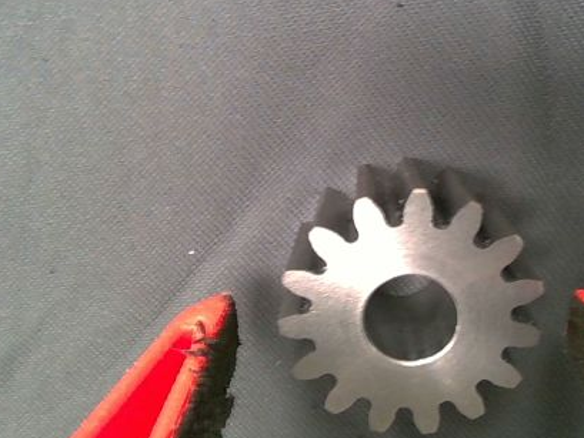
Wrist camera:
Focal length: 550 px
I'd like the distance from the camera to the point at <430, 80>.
99 mm.
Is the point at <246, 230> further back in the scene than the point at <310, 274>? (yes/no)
Yes.
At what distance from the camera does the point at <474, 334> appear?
86 mm.
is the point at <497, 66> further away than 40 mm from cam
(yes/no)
Yes.
